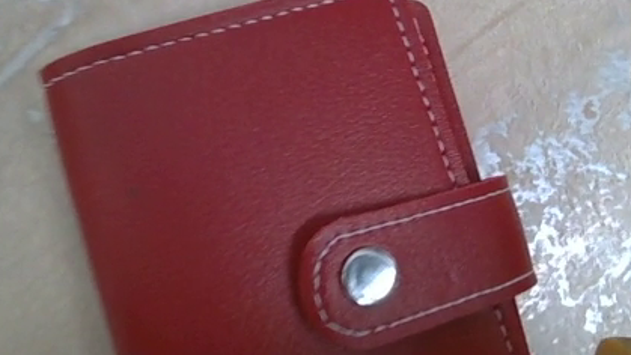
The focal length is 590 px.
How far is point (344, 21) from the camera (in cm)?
11.0
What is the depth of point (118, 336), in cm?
10.3
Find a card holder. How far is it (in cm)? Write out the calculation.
Location: (264, 235)
Edges: (114, 342), (522, 228)
Size in the image = sqrt((522 - 114)**2 + (342 - 228)**2) = 424 px
True size ~ 7.7 cm
Depth = focal length * true size / size in the image = 590 * 7.7 / 424 = 10.7 cm
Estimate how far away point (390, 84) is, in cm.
10.9
